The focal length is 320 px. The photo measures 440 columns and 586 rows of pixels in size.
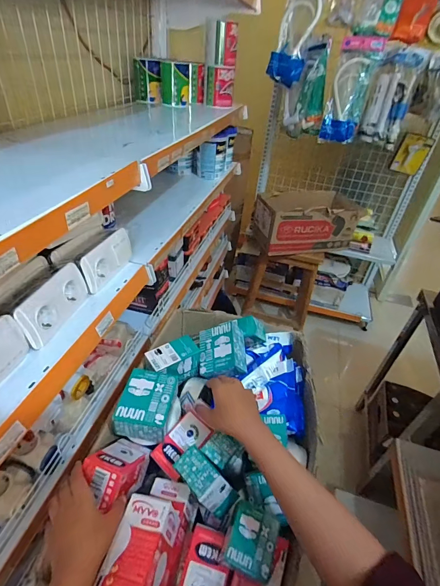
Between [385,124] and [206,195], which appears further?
[385,124]

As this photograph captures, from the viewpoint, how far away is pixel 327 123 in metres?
1.82

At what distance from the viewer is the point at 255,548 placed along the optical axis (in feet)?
1.43

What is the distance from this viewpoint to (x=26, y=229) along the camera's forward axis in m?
0.37

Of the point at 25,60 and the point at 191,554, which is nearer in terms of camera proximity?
the point at 191,554

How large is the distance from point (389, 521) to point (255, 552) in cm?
97.4

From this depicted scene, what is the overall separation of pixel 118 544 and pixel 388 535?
1114 millimetres

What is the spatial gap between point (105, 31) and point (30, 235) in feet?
3.23

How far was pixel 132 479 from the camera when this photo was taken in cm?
48.9

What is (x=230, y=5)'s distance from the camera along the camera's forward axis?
122.1 centimetres

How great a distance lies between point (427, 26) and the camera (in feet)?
5.70

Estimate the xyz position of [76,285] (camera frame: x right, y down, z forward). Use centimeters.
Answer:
(-26.2, -1.4, 58.8)

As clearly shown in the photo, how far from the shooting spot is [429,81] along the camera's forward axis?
175.0 cm

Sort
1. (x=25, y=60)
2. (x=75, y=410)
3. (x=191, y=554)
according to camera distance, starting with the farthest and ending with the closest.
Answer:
(x=25, y=60), (x=75, y=410), (x=191, y=554)

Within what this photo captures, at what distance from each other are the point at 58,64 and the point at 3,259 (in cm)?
77.5

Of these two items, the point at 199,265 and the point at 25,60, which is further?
the point at 199,265

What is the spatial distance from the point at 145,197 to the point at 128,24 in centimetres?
62.0

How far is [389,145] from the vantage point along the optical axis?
183.1 centimetres

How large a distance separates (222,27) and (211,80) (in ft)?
0.53

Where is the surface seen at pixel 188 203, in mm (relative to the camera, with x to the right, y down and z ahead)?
(-103, -296, 1060)

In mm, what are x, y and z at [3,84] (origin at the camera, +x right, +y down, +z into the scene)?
(-470, -453, 699)

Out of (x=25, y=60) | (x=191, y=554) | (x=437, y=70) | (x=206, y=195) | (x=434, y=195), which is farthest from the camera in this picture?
(x=434, y=195)

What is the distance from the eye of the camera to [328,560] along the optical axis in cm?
33.8
